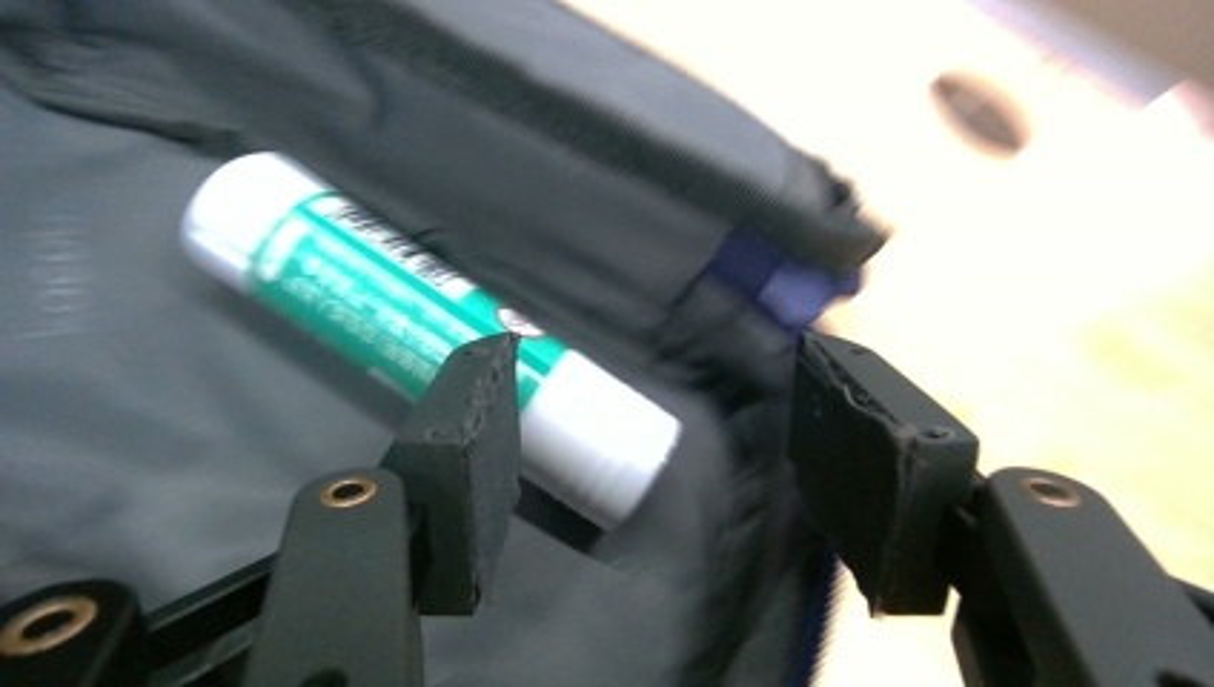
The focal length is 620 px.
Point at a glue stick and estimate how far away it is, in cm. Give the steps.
Position in the image: (279, 236)
Endpoints: (204, 186), (651, 480)
Size in the image = sqrt((651 - 204)**2 + (480 - 186)**2) = 535 px
Real size ~ 9.7 cm
Depth = focal length * real size / size in the image = 620 * 9.7 / 535 = 11.2 cm
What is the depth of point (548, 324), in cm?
14.6
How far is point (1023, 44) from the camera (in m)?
0.31
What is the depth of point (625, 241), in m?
0.13
